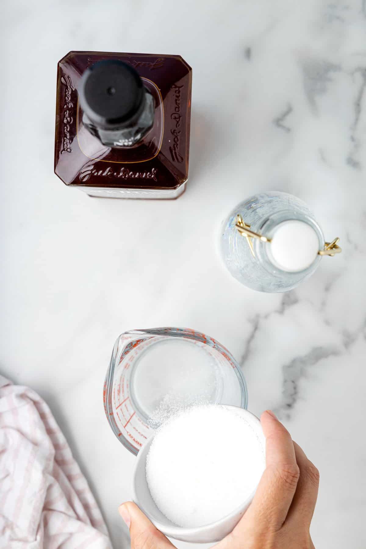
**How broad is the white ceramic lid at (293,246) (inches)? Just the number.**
1.1

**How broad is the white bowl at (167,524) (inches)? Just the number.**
2.8

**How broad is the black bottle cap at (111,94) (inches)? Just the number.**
1.3

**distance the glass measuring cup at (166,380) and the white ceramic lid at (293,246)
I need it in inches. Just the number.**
6.1

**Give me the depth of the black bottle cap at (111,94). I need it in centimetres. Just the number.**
31.4

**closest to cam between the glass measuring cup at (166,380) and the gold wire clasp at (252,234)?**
gold wire clasp

